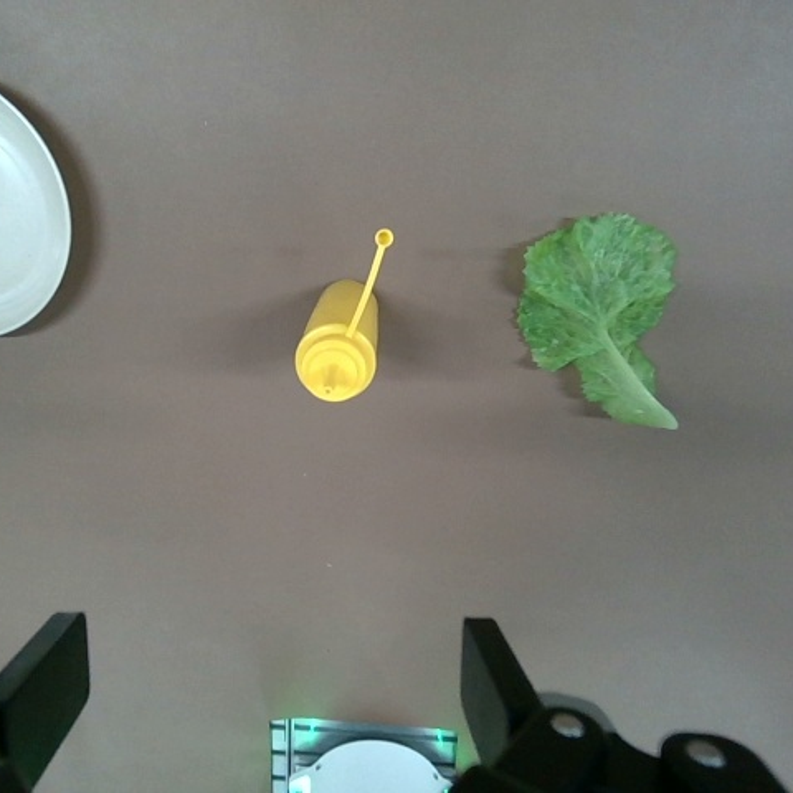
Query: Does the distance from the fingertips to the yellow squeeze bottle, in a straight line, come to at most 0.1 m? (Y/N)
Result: N
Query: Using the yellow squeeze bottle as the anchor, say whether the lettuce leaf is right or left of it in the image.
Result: right
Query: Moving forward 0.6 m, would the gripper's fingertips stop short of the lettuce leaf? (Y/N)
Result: N
